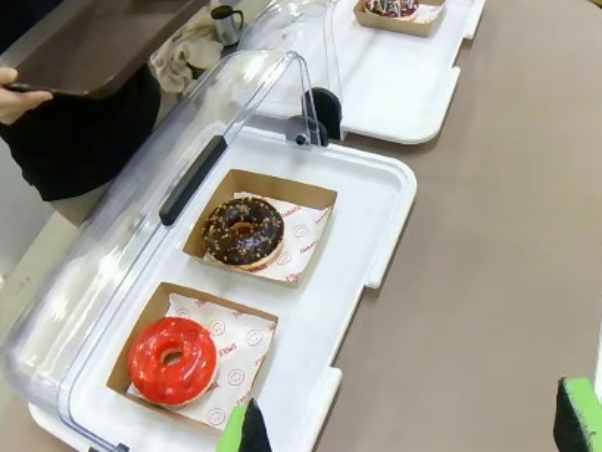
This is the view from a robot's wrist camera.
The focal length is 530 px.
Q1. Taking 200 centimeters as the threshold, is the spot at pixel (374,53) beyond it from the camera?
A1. no

